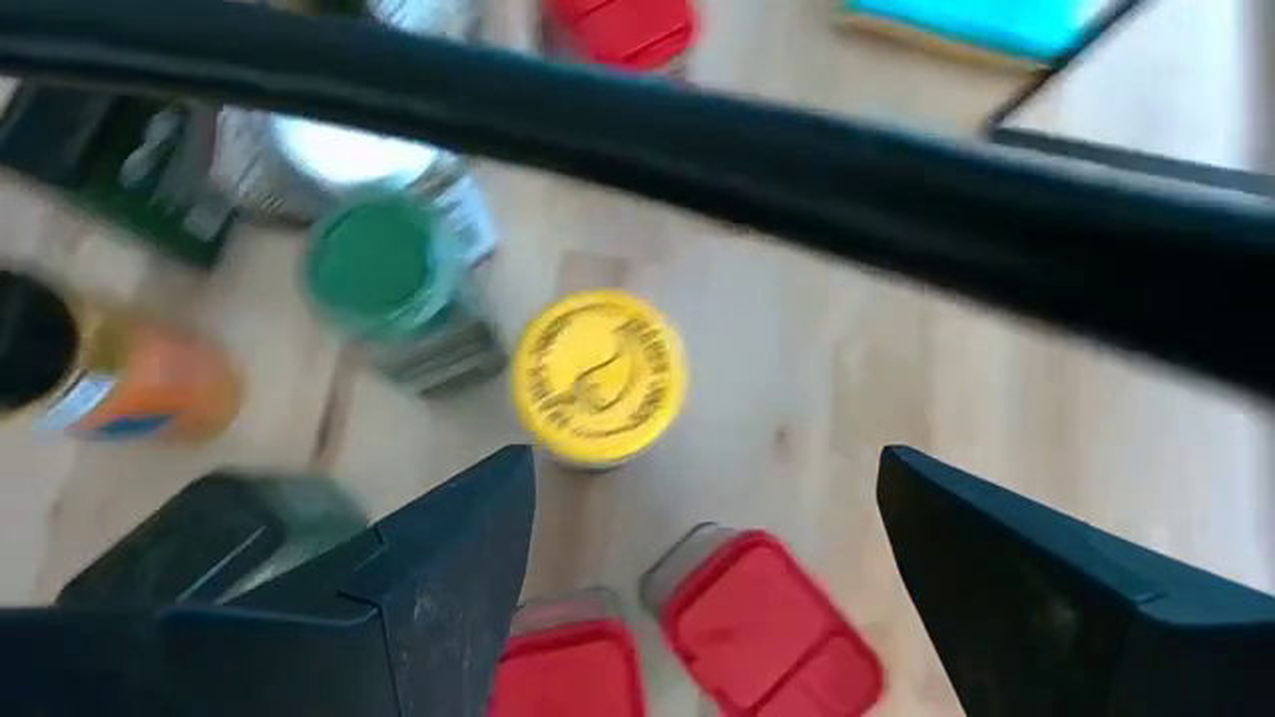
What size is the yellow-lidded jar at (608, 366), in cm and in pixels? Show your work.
Real size ≈ 4.9 cm
Edge pixels: (531, 433), (664, 319)
Size in pixels = sqrt((664 - 531)^2 + (433 - 319)^2) = 175 px
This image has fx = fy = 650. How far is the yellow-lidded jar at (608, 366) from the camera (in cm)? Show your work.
Depth = focal length * real size / size in pixels = 650 * 4.9 / 175 = 18.2 cm
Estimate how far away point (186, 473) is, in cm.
26.3
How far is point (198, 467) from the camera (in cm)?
26.3
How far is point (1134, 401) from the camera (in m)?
0.312
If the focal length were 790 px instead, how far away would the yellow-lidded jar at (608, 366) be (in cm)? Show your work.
Depth = focal length * real size / size in pixels = 790 * 4.9 / 175 = 22.1 cm
